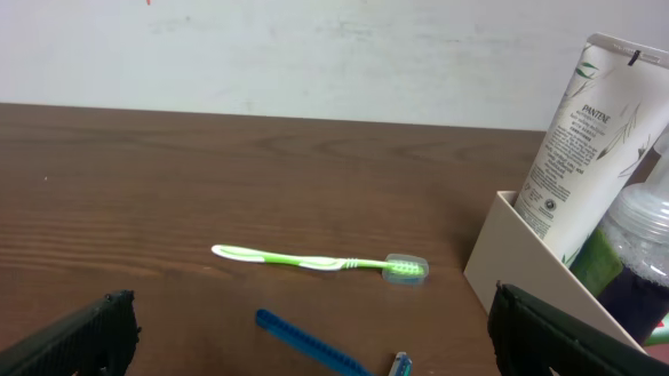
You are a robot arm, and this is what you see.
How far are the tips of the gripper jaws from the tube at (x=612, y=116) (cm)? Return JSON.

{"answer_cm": 22.6}

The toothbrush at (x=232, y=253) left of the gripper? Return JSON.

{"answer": true}

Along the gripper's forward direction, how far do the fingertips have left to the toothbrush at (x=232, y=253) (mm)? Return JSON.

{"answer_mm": 203}

